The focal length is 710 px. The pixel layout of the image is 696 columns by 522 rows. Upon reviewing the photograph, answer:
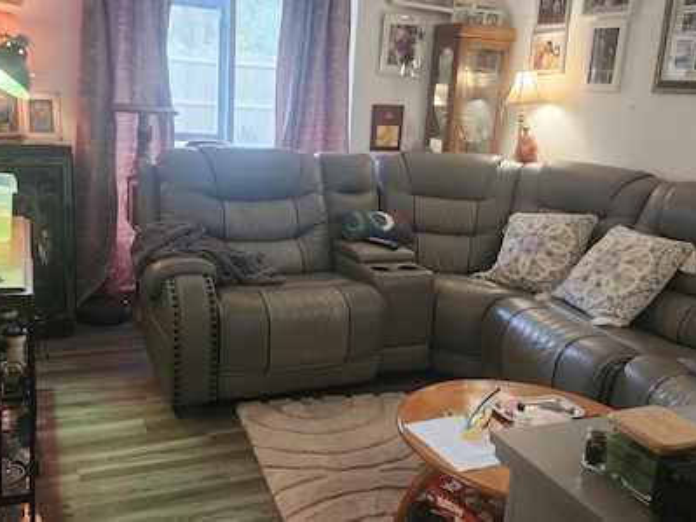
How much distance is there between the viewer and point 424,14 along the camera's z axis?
438 centimetres

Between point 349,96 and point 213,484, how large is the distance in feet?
8.80

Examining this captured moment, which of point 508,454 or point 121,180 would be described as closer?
point 508,454

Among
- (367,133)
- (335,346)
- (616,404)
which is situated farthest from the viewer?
(367,133)

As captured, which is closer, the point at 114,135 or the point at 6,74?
the point at 6,74

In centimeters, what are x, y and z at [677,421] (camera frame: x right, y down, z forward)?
(39, 19, 84)

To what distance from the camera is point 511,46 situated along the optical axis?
14.2ft

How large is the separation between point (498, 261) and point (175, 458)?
1.85m

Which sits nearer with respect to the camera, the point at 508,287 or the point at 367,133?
the point at 508,287

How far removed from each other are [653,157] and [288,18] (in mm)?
2153

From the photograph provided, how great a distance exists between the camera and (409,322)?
321cm

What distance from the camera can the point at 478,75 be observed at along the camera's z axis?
4.36 m

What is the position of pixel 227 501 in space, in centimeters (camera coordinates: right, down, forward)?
(-39, 77, 228)

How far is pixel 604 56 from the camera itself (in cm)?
370

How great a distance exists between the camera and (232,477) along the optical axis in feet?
7.93

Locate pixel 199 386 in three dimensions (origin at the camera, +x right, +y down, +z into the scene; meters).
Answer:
(-0.58, 0.49, 2.79)

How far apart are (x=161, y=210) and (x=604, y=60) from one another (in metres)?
2.37

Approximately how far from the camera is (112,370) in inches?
127

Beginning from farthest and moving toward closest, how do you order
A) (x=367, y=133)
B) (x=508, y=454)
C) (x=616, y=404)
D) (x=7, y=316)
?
1. (x=367, y=133)
2. (x=616, y=404)
3. (x=7, y=316)
4. (x=508, y=454)

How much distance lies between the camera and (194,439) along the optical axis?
267 cm

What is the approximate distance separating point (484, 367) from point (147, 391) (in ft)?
4.87

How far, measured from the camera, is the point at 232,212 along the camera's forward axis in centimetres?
338

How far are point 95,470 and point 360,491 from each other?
90cm
